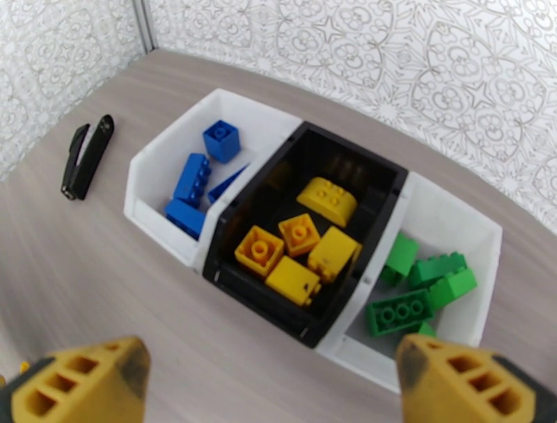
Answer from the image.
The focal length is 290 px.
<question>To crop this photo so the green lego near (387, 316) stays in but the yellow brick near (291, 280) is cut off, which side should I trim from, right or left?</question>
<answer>left</answer>
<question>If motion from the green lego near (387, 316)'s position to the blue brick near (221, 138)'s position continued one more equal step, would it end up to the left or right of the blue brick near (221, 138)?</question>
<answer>left</answer>
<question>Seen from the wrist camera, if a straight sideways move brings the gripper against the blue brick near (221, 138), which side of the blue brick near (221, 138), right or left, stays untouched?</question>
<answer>left</answer>
